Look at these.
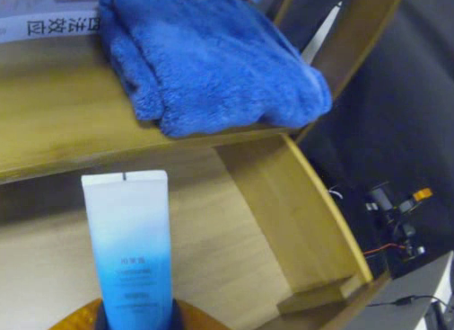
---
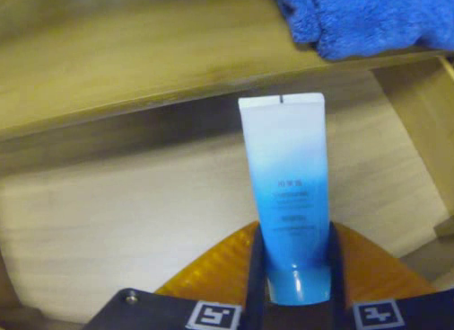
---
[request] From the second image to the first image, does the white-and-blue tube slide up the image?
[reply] no
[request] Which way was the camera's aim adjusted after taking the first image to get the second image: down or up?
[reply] down
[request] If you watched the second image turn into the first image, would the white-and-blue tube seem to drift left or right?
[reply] left
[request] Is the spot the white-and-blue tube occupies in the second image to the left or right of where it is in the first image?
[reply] right
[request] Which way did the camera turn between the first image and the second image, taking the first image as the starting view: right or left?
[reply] left
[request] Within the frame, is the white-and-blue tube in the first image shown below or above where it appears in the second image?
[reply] below
